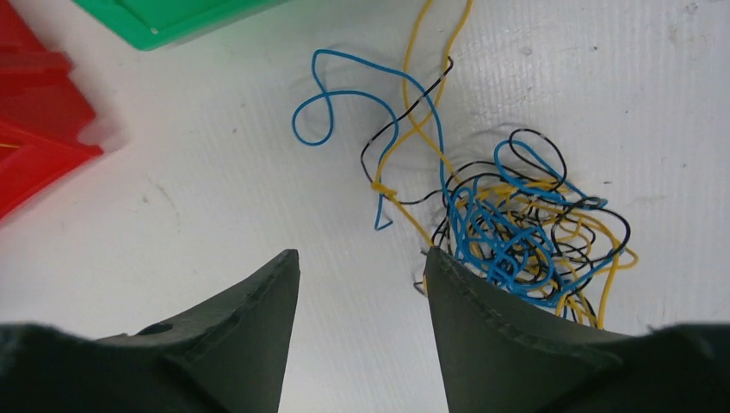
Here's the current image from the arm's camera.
> Where is the smaller green plastic bin near (151, 21) left-right relative to the gripper fingers, and how far?
Left: 9.6cm
> how far in front of the tool tip is the red two-compartment bin near (46, 112), along the approach
Around 8.4cm
> Tell me the sideways distance I'd have to cover to line up with the red two-compartment bin near (46, 112).
Left: 16.9cm
> How far ahead of your fingertips is the smaller green plastic bin near (151, 21), counting only the way the gripper faces?
Around 9.1cm
